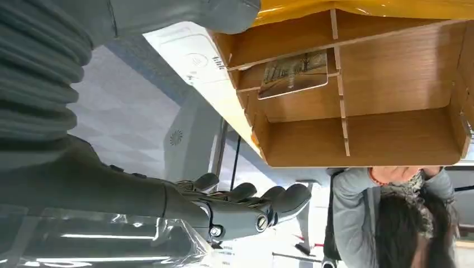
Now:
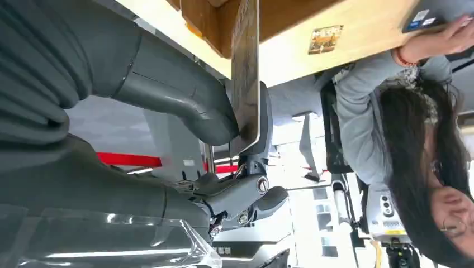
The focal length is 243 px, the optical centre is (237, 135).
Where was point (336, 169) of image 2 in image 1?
[330, 254]
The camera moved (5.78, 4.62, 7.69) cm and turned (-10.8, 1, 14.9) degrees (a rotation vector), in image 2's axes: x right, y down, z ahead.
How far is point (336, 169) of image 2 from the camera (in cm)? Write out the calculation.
Match in image 1: (330, 254)
Lens distortion: small
With the camera's turn undone = (330, 254) rotated by (10.8, -1, -14.9) degrees = (340, 177)
Parallax in y = 177 - 169 = 8 px, too small to triangulate
Depth ~ 92.4 cm
